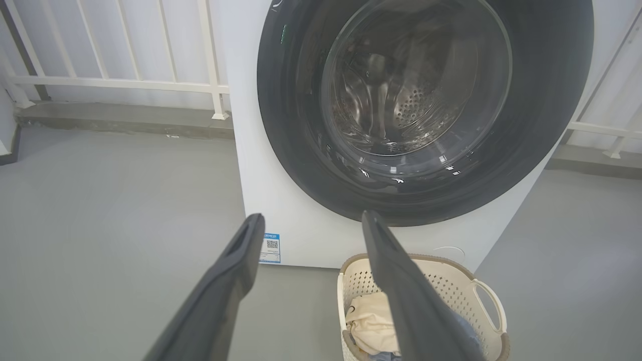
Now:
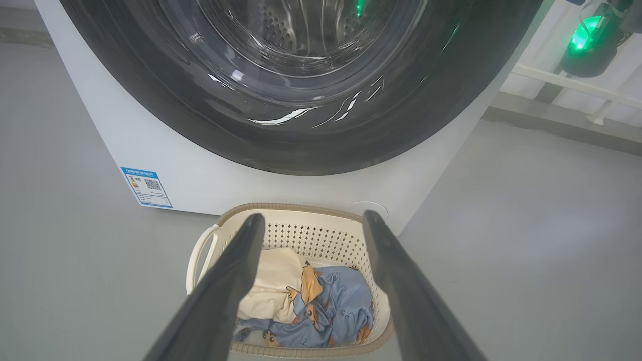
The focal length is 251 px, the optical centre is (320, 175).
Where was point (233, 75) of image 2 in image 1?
[361, 160]
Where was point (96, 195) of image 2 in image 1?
[208, 256]
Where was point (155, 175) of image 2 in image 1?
[278, 236]
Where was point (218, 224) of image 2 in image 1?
[343, 272]
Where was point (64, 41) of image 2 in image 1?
[246, 143]
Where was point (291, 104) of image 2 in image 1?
[399, 175]
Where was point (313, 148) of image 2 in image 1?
[420, 207]
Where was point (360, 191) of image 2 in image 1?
[444, 238]
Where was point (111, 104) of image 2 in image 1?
[264, 183]
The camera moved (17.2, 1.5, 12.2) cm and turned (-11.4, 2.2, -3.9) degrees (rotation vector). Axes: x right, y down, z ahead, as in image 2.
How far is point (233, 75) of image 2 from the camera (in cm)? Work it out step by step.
Match in image 1: (361, 160)
Lens distortion: small
With the camera's turn undone = (361, 160) rotated by (11.4, -2.2, 3.9) degrees = (355, 111)
Shift in x = 355 - 233 = 122 px
Pixels from centre = 355 - 320 = 35 px
Depth = (focal length * move right - pixels from centre * move ahead) / shift = (251 * 17.2 - 35 * 12.2) / 122 = (4317.2 - 427) / 122 = 3890.2 / 122 = 31.9 cm
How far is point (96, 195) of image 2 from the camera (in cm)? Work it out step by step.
Match in image 1: (208, 256)
Lens distortion: too large to triangulate
Depth: about 53.4 cm
